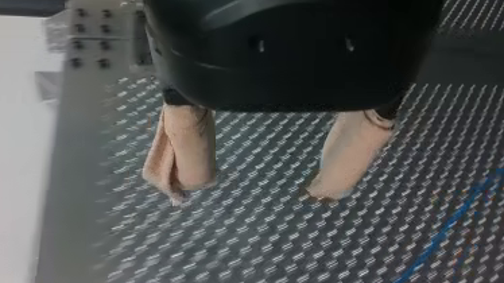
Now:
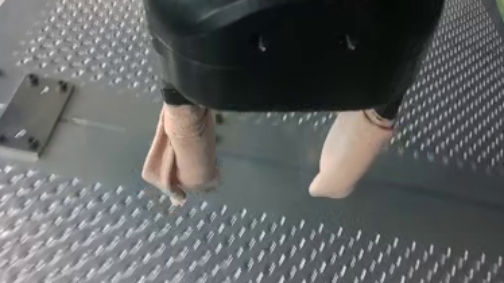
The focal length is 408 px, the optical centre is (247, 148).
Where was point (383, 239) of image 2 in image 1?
[429, 91]
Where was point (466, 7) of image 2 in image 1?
out of view
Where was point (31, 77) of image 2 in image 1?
[140, 13]
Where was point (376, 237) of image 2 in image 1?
[424, 91]
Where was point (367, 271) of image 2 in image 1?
[426, 112]
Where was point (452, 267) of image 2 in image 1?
[478, 102]
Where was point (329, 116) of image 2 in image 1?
hidden
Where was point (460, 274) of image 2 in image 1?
[484, 105]
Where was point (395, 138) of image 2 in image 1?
hidden
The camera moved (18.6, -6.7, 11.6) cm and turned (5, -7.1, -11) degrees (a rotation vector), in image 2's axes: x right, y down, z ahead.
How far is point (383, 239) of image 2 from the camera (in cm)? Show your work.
In image 1: (429, 91)
Lens distortion: small
With the camera's turn undone = (429, 91) rotated by (-5, 7.1, 11) degrees = (497, 167)
Shift in x = 497 - 383 = 114 px
Pixels from centre = 497 - 247 = 250 px
Depth = (focal length × move right - pixels from centre × move ahead) / shift = (408 × 18.6 - 250 × 11.6) / 114 = (7588.8 - 2900) / 114 = 4688.8 / 114 = 41.1 cm
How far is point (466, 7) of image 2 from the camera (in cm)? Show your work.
In image 1: out of view, so can't triangulate
Estimated depth ≈ 78.3 cm
